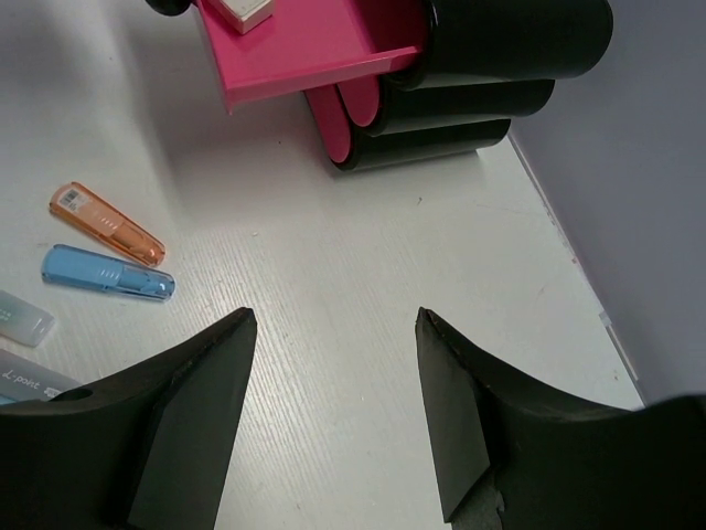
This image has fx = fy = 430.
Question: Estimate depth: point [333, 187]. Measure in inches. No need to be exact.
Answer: 16 in

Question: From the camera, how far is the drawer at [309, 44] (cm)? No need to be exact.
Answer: 29 cm

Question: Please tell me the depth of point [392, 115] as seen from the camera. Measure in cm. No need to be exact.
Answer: 33 cm

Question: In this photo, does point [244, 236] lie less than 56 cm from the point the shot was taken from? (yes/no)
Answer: Yes

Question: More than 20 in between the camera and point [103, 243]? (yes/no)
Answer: No

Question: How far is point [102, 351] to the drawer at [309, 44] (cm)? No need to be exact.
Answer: 26 cm

